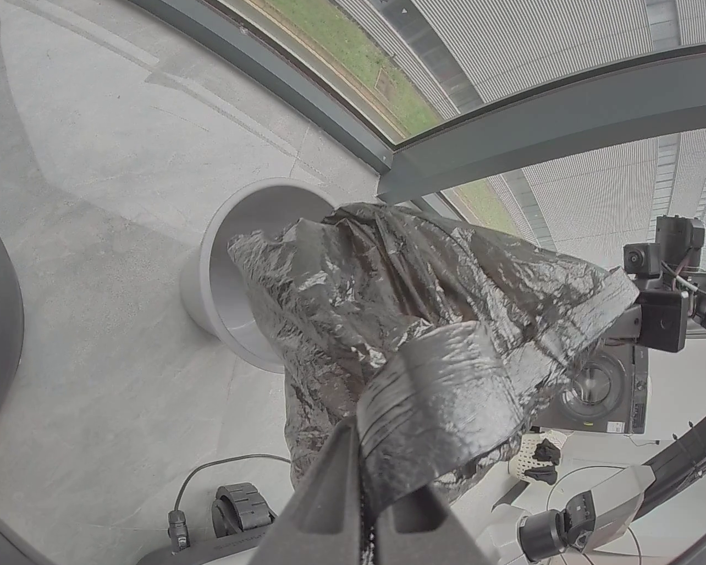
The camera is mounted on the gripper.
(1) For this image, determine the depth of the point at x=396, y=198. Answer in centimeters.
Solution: The point at x=396, y=198 appears at a camera distance of 77cm.
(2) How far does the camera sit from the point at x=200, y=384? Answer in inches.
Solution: The point at x=200, y=384 has a depth from the camera of 18in.
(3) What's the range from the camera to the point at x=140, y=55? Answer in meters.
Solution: The depth of the point at x=140, y=55 is 0.35m.
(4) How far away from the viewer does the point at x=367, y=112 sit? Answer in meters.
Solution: The distance between the lens and the point at x=367, y=112 is 0.69m.
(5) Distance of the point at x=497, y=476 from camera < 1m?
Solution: no
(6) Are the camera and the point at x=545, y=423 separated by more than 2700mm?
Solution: no
